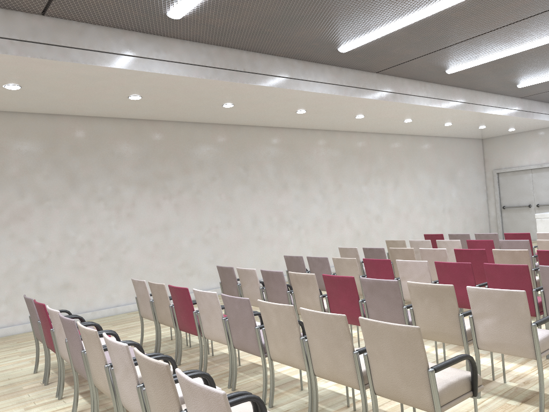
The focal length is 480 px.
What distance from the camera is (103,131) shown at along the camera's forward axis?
8.47m

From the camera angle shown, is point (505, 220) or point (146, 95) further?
point (505, 220)

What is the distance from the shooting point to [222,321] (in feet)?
14.3

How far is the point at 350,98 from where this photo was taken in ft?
28.0

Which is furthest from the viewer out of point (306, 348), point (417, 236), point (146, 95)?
point (417, 236)

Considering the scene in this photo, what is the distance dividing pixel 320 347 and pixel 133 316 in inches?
221

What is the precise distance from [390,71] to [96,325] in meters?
6.73

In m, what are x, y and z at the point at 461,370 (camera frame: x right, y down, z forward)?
(1.19, 1.05, 3.03)

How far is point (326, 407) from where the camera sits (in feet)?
12.4

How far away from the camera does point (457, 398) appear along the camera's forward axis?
2.80 metres

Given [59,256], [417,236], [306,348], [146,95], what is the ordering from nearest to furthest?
[306,348]
[146,95]
[59,256]
[417,236]

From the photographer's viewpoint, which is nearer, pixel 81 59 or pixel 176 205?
pixel 81 59

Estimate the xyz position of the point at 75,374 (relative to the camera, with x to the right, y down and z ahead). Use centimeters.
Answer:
(-167, 142, 400)

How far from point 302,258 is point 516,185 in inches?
444

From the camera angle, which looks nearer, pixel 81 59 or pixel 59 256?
pixel 81 59

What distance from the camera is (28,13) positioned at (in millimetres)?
5282

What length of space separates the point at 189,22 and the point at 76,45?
53.8 inches

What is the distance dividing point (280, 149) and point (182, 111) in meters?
3.01

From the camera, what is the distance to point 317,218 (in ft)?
37.6

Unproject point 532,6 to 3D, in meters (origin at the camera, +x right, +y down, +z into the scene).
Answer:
(3.39, -2.62, 6.24)

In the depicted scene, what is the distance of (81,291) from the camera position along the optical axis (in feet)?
26.5

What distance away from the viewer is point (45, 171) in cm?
785

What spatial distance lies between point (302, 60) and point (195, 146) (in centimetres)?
298
